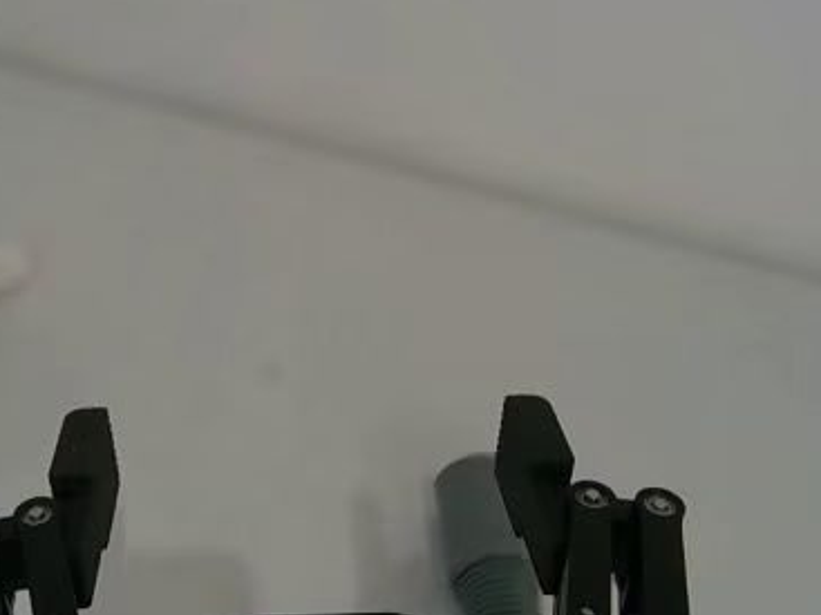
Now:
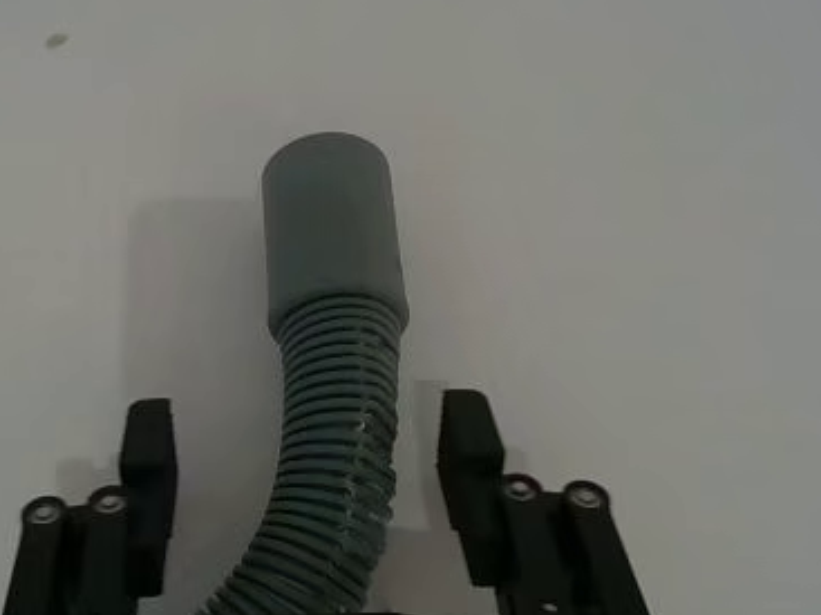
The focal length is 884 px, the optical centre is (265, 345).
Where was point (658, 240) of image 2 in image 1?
[697, 560]
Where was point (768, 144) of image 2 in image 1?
[765, 500]
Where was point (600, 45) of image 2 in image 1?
[644, 425]
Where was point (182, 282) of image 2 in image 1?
[365, 562]
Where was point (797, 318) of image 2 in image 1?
out of view
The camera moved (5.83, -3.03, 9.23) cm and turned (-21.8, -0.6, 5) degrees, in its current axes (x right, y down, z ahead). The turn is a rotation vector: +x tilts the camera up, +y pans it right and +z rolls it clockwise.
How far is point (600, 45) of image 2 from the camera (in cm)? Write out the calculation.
Same point in image 1: (644, 425)
Lens distortion: small
Corrected for the turn = (644, 425) rotated by (21.8, 0.6, -5) degrees = (664, 44)
Shift in x = 664 - 600 = 64 px
Pixels from centre = 664 - 265 = 399 px
Depth = (focal length * move right - pixels from centre * move ahead) / shift = (884 * 5.83 - 399 * 9.23) / 64 = (5153.72 - 3682.77) / 64 = 1470.95 / 64 = 23.0 cm
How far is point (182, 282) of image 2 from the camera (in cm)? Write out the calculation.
Same point in image 1: (365, 562)
Lens distortion: small
Corrected for the turn = (365, 562) rotated by (21.8, 0.6, -5) degrees = (376, 211)
Shift in x = 376 - 182 = 194 px
Pixels from centre = 376 - 265 = 111 px
Depth = (focal length * move right - pixels from centre * move ahead) / shift = (884 * 5.83 - 111 * 9.23) / 194 = (5153.72 - 1024.53) / 194 = 4129.19 / 194 = 21.3 cm
